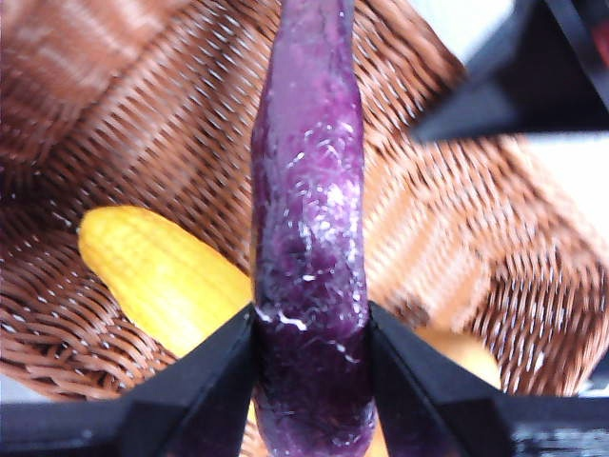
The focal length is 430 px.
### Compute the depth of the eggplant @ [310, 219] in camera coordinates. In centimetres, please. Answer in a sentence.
The eggplant @ [310, 219] is at a depth of 10.9 cm.

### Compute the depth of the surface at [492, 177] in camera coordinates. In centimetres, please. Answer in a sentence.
The surface at [492, 177] is at a depth of 23.3 cm.

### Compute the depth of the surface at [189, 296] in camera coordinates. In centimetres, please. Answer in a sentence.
The surface at [189, 296] is at a depth of 20.3 cm.

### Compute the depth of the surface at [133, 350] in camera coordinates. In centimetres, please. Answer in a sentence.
The surface at [133, 350] is at a depth of 21.3 cm.

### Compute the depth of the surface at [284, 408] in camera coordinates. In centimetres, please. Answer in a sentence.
The surface at [284, 408] is at a depth of 11.2 cm.

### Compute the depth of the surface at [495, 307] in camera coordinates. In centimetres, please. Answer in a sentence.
The surface at [495, 307] is at a depth of 27.7 cm.

